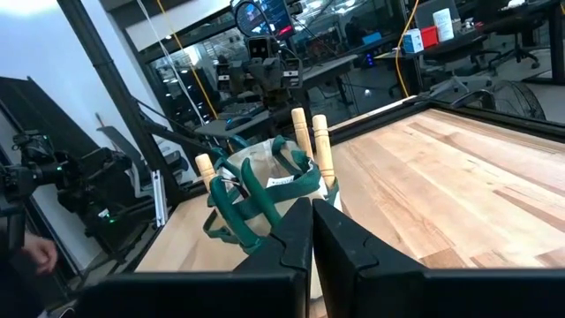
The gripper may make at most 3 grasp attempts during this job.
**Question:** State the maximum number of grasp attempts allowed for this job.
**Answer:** At most 3 grasp attempts are allowed.

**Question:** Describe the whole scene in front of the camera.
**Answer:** A beige fabric item with green trim and several light wooden rods sits on a light wood tabletop, just beyond a dark gripper. Behind it is a room with desks, equipment and glass panels. Part of a person's hand is visible at the lower left.

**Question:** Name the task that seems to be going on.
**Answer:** Handling a fabric item with wooden rods

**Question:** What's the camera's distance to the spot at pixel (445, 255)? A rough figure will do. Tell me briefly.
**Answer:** Approximately 31 centimeters.

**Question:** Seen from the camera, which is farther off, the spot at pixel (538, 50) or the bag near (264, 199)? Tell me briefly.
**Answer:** The spot at pixel (538, 50).

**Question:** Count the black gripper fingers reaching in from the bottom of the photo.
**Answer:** There are two black gripper fingers.

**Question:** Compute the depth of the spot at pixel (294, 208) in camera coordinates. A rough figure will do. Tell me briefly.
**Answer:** Depth: 9 centimeters.

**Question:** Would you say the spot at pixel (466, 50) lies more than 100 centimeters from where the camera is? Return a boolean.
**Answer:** true

